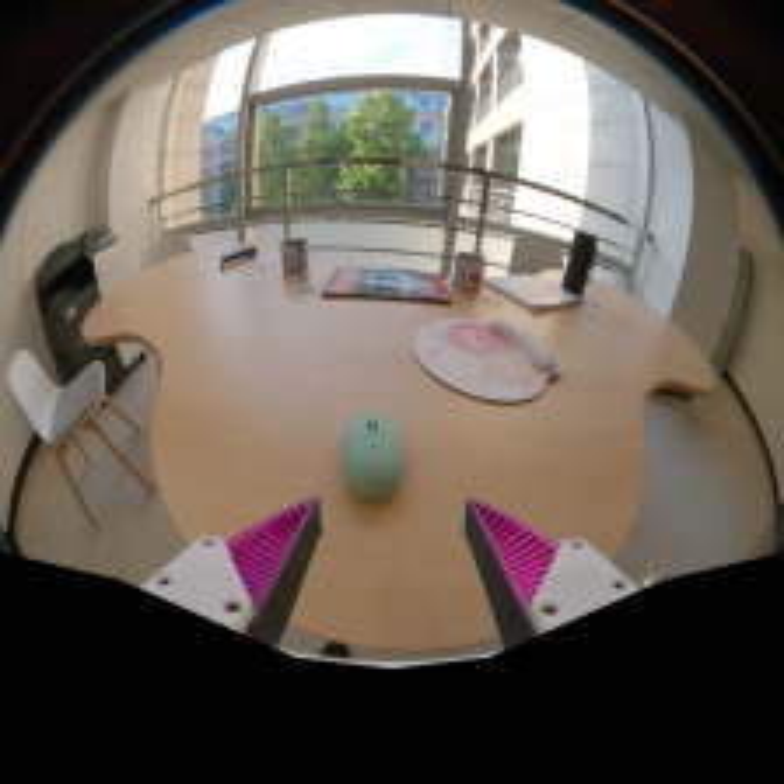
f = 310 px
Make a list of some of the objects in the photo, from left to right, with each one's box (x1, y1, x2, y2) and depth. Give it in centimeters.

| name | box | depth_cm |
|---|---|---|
| white chair | [140, 234, 192, 270] | 123.9 |
| mug | [280, 238, 308, 273] | 69.5 |
| magazine | [322, 266, 452, 304] | 67.4 |
| green computer mouse | [343, 413, 402, 500] | 28.3 |
| round mouse pad | [413, 318, 550, 402] | 46.4 |
| mug | [452, 252, 486, 290] | 65.6 |
| white notebook | [483, 273, 581, 312] | 73.3 |
| white chair | [508, 231, 564, 276] | 141.1 |
| black cylindrical speaker | [564, 231, 595, 298] | 73.1 |

